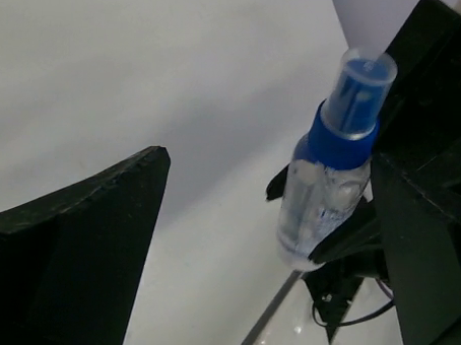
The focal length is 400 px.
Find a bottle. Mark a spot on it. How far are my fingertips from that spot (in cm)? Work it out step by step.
Where the fingertips would meet: pixel (266, 158), depth: about 14.9 cm
Bottle: pixel (328, 174), depth: about 13.9 cm
Ahead = object depth - fingertip depth = 13.9 - 14.9 = -1.0 cm
Right of the fingertips: about 2.2 cm
Down from the fingertips: about 0.4 cm
Total distance = sqrt(ahead^2 + right^2 + down^2) = sqrt((-1.0)^2 + 2.2^2 + 0.4^2) = 2.4 cm
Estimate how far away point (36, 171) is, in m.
0.287
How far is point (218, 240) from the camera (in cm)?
41.0
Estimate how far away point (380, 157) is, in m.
0.138
